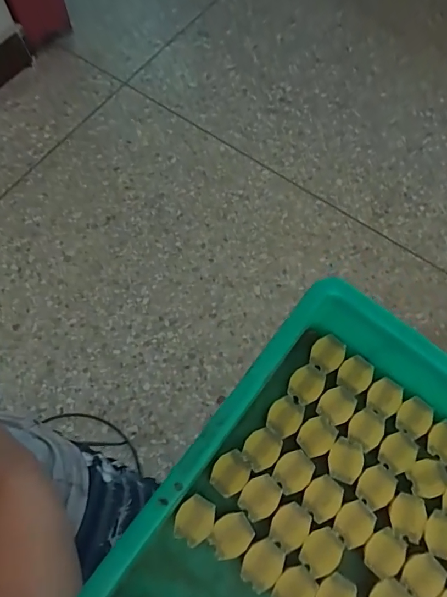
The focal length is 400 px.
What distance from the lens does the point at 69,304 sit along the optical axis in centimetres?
116.3

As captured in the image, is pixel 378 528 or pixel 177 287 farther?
pixel 177 287

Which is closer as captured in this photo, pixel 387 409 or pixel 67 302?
pixel 387 409

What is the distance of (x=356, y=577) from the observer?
0.278 meters

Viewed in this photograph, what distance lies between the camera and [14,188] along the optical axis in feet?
4.332

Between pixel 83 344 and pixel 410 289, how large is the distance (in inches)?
38.10

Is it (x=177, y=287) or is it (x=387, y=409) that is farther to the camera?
(x=177, y=287)

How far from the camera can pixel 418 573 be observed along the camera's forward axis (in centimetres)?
28.0

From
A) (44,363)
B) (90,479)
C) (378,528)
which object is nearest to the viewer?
(378,528)

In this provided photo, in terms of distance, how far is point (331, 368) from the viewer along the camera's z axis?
12.74 inches

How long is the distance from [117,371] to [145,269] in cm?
30.7

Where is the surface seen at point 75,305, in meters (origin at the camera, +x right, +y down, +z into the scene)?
(-0.428, 0.021, 1.159)

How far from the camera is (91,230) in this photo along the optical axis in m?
1.245

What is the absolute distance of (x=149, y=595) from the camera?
0.281 meters

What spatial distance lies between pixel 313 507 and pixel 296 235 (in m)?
1.030

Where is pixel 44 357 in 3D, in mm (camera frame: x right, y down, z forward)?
(-483, 159, 1081)

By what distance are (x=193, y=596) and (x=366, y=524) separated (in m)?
0.133

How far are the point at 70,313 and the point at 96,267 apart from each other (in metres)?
0.159

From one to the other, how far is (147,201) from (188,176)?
6.99 inches

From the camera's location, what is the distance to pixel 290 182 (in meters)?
1.326

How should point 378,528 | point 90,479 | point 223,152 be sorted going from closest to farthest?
point 378,528
point 90,479
point 223,152

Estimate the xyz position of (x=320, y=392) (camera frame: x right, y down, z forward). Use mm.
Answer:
(77, 75, 317)

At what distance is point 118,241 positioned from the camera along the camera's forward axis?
4.075 ft
